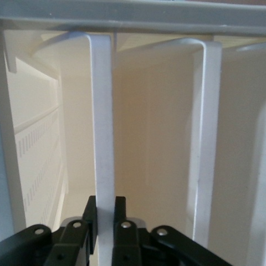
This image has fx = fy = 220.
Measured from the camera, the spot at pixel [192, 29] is 12.7 cm away.
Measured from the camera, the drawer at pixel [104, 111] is 12.3 cm away.
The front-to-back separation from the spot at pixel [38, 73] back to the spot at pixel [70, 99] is 23.0 cm.
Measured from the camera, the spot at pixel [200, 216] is 15.8 cm away.
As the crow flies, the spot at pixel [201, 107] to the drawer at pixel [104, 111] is 6.4 cm.
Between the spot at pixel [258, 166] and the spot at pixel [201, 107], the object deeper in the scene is the spot at pixel [258, 166].
